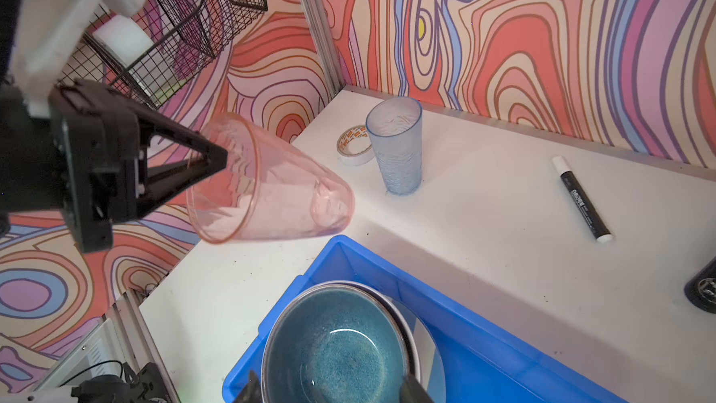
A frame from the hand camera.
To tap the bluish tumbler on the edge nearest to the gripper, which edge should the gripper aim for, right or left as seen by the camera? left
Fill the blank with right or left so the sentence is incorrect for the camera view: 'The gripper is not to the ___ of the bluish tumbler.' left
